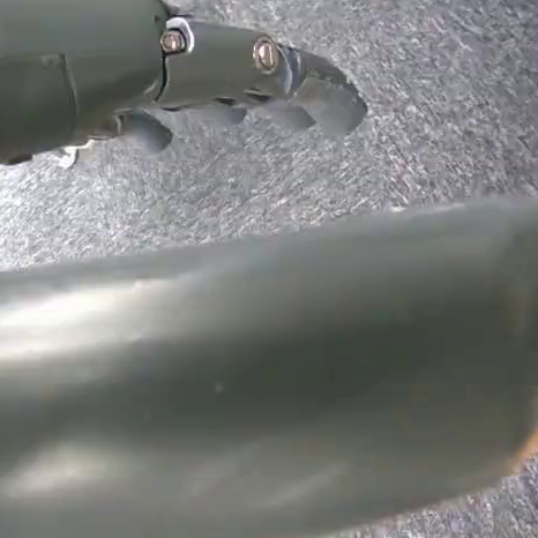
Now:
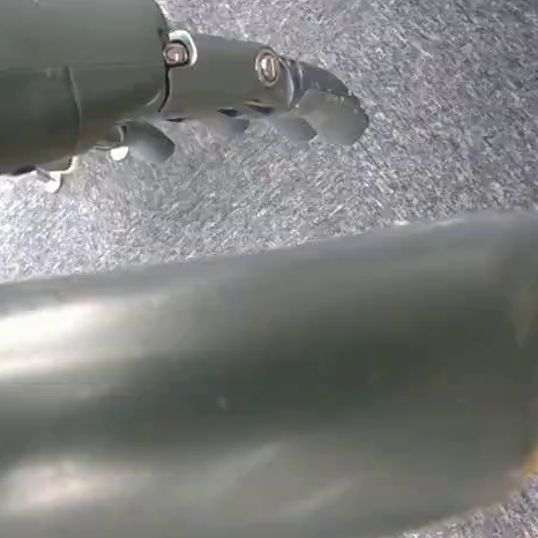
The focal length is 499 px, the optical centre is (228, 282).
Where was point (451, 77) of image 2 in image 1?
[490, 73]
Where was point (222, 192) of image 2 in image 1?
[241, 177]
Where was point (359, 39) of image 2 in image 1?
[395, 28]
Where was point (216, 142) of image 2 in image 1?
[239, 126]
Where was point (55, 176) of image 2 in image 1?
[71, 151]
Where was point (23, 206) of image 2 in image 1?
[36, 180]
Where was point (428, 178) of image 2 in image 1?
[459, 176]
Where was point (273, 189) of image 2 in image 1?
[295, 178]
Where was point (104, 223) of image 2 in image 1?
[118, 202]
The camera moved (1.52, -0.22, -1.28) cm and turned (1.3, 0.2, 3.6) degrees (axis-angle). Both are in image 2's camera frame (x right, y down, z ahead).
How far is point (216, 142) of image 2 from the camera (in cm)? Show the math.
Match in image 1: (239, 126)
Lens distortion: small
Corrected for the turn = (239, 126) rotated by (-1.3, -0.2, -3.6) degrees = (228, 138)
Disparity in x = 228 - 216 = 12 px
Pixels from centre = 228 - 228 = 0 px
Depth = (focal length × move right - pixels from centre × move ahead) / disparity = (499 × 1.52 - 0 × (-1.28)) / 12 = (758.48 - 0) / 12 = 758.48 / 12 = 63.2 cm
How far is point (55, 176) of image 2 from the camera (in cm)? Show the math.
Match in image 1: (71, 151)
Lens distortion: small
Corrected for the turn = (71, 151) rotated by (-1.3, -0.2, -3.6) degrees = (62, 173)
Disparity in x = 62 - 55 = 7 px, too small to triangulate
Depth ≈ 80.2 cm
